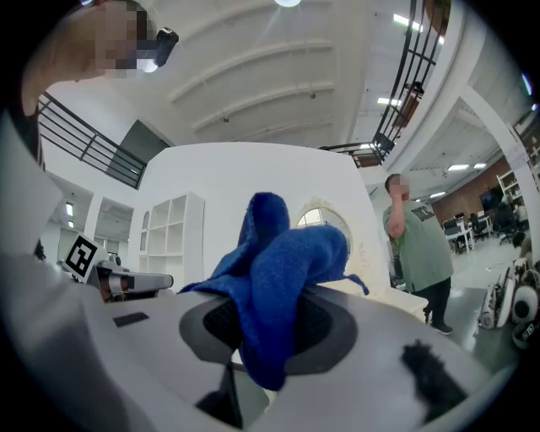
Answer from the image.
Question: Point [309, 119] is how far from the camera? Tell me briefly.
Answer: The distance between the lens and point [309, 119] is 4.05m.

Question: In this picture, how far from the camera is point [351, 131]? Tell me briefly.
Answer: Measured from the camera, point [351, 131] is 3.58m away.

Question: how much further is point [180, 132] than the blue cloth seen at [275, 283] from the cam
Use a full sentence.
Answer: The front-to-back separation from the blue cloth seen at [275, 283] back to point [180, 132] is 3.54m.

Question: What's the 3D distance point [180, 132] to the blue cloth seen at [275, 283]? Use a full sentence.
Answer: The vector from point [180, 132] to the blue cloth seen at [275, 283] has a length of 5.91m.

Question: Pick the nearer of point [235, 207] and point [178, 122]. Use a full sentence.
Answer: The nearer to the camera, of point [235, 207] and point [178, 122], is point [235, 207].

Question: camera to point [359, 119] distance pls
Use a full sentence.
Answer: From the look of it, point [359, 119] is 3.29m from the camera.

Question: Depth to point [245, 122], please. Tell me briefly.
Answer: Point [245, 122] has a depth from the camera of 4.04m.

